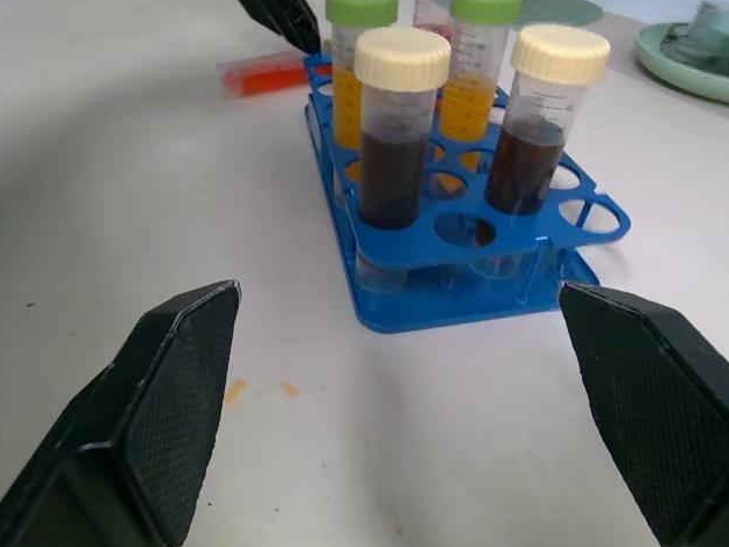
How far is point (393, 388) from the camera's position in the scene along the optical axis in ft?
0.638

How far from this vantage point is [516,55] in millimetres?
175

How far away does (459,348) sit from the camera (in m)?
0.213

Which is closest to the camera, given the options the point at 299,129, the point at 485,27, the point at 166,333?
the point at 166,333

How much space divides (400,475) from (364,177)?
4.60 inches

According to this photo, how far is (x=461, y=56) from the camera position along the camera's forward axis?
0.770ft

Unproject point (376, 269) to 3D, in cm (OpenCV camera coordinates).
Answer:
(0.5, -0.2, 21.0)

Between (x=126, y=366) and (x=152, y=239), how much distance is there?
0.219 metres

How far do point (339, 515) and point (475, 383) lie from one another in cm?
7.9

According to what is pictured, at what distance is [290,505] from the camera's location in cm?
15.9

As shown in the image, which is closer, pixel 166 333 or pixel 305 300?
pixel 166 333

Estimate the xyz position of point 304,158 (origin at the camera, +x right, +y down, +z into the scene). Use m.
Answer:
(-0.043, -0.082, 0.325)

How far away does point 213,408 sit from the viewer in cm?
8.3

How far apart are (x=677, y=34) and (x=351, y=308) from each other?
0.466 metres

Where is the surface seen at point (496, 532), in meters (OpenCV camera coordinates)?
(0.044, 0.087, 0.153)

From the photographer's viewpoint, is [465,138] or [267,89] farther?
[267,89]

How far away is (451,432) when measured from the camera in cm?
18.1

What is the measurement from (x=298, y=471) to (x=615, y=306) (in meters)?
0.130

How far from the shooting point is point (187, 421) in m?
0.071

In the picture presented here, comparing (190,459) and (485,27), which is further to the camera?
(485,27)

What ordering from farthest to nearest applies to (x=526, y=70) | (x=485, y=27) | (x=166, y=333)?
1. (x=485, y=27)
2. (x=526, y=70)
3. (x=166, y=333)

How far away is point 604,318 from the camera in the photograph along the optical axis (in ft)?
0.275

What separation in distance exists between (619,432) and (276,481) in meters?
0.125
